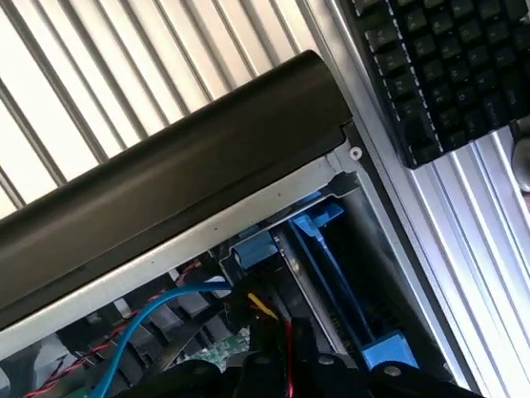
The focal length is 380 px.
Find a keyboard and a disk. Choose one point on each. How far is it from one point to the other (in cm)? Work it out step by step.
Keyboard: at (446, 40), depth ~ 27.7 cm
Disk: at (307, 283), depth ~ 17.8 cm
Offset across the image ~ 19.5 cm
Depth offset = 27.7 - 17.8 = 9.9 cm
Straight-line distance = sqrt(offset across the image**2 + depth offset**2) = sqrt(19.5**2 + 9.9**2) = 21.9 cm
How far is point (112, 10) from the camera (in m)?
0.29
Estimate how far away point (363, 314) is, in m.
0.20
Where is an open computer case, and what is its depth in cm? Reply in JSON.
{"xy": [142, 202], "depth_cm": 14.3}
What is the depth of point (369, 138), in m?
0.32
